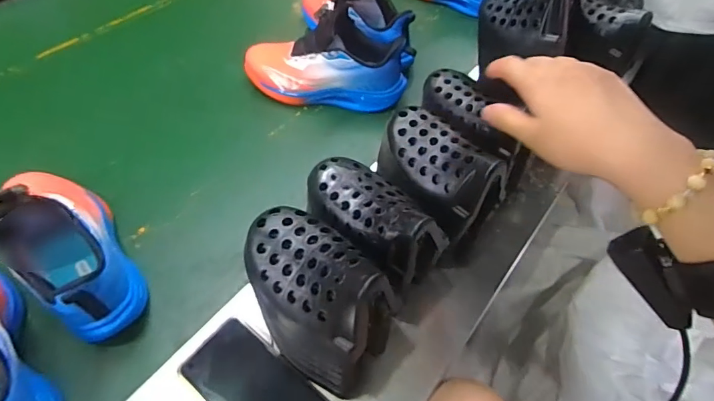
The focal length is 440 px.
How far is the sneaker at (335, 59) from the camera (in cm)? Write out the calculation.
Edges: (245, 52), (409, 69)
Physical span across the line of sight: about 26.6 cm
Span in the image = sqrt((409 - 245)^2 + (69 - 52)^2) = 165 px
Distance from the camera = focal length * physical span / span in the image = 440 * 26.6 / 165 = 70.9 cm
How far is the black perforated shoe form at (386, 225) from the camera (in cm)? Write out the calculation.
Edges: (315, 165), (430, 270)
Physical span across the line of sight: about 15.1 cm
Span in the image = sqrt((430 - 315)^2 + (270 - 165)^2) = 156 px
Distance from the camera = focal length * physical span / span in the image = 440 * 15.1 / 156 = 42.6 cm
